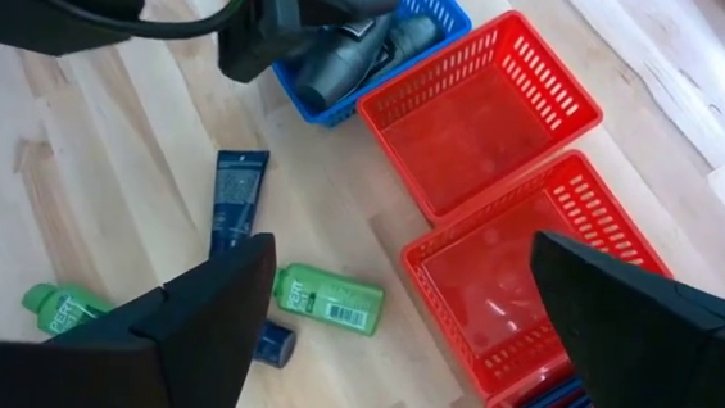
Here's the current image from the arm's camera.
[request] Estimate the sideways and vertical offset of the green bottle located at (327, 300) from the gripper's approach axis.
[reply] The alignment correction needed for the green bottle located at (327, 300) in the gripper's own frame is 4.6 cm to the left and 13.4 cm down.
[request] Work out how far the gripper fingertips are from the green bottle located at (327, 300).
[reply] From the end effector fingertips to the green bottle located at (327, 300) it is 22.0 cm.
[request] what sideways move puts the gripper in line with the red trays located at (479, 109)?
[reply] Measured left/right from the fingertips, the red trays located at (479, 109) sit 8.2 cm to the right.
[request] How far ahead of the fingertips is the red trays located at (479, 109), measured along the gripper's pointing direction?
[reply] The approach depth from the fingertips to the red trays located at (479, 109) is about 27.6 cm.
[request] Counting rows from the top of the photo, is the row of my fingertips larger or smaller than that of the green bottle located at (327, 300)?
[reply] The row number is smaller for the fingertips.
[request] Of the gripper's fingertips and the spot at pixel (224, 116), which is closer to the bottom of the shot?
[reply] The gripper's fingertips are nearer the bottom of the shot than the spot at pixel (224, 116).
